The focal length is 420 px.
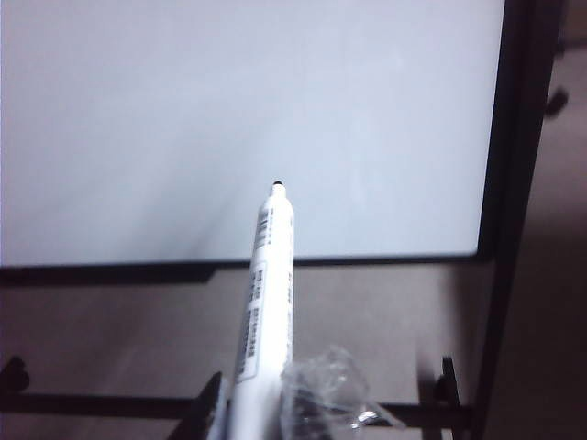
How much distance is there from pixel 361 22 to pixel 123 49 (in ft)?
0.69

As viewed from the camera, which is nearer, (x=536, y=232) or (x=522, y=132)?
(x=522, y=132)

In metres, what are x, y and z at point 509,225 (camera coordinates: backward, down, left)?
(-0.424, 0.006, -0.213)

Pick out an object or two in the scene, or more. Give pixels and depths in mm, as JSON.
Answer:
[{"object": "marker pen", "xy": [269, 292], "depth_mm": 118}]

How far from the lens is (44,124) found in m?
0.43

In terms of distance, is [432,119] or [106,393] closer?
[432,119]

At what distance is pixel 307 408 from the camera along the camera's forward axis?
0.08 m

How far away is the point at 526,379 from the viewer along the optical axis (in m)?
1.06

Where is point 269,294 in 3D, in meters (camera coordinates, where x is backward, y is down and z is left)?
(-0.117, 0.021, 0.008)

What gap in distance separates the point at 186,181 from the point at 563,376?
42.49 inches

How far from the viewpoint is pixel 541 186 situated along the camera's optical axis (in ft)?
5.55

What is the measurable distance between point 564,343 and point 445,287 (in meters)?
0.35

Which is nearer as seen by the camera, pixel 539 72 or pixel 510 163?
pixel 539 72

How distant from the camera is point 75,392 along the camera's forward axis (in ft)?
4.19

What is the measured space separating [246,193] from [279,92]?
121 mm

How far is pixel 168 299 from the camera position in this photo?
5.079 ft

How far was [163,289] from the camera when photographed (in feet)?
5.24

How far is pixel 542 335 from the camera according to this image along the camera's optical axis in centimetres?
115.3
